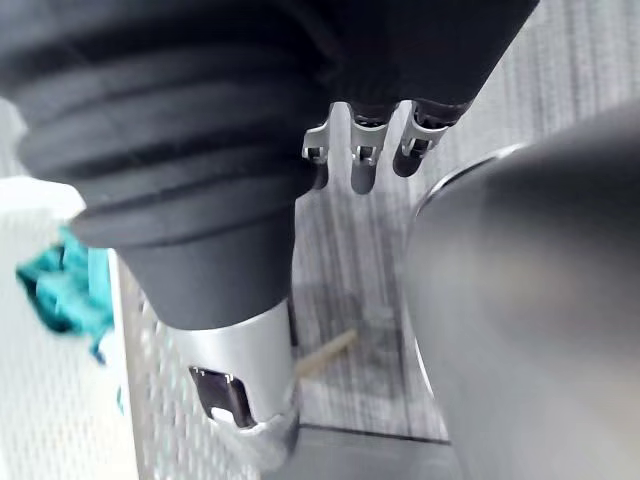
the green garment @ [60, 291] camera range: 30.5 centimetres
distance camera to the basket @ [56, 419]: 36.3 centimetres
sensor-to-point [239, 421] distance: 7.5 centimetres
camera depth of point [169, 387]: 22.3 centimetres
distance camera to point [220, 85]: 4.6 centimetres
